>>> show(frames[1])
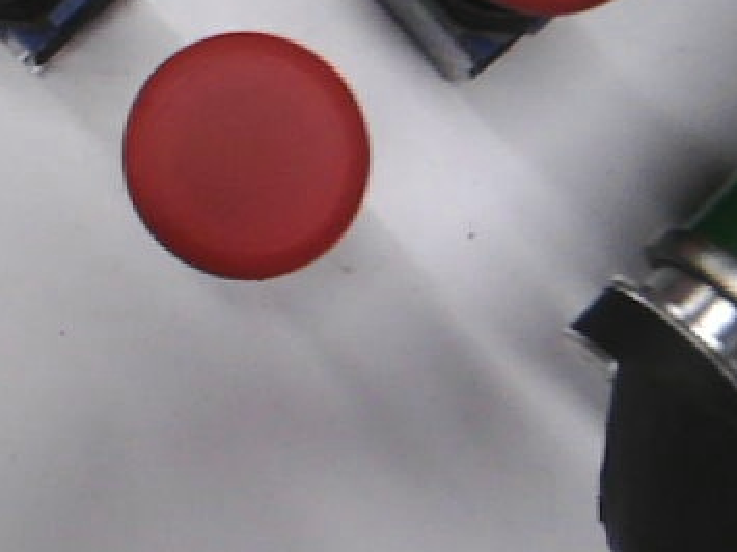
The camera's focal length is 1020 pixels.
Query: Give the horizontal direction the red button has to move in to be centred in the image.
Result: Right
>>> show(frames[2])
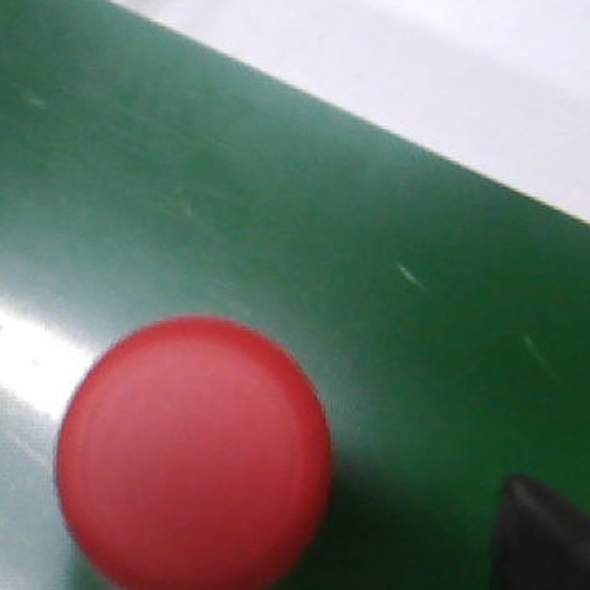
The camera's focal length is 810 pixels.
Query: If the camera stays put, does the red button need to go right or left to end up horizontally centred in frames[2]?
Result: Right
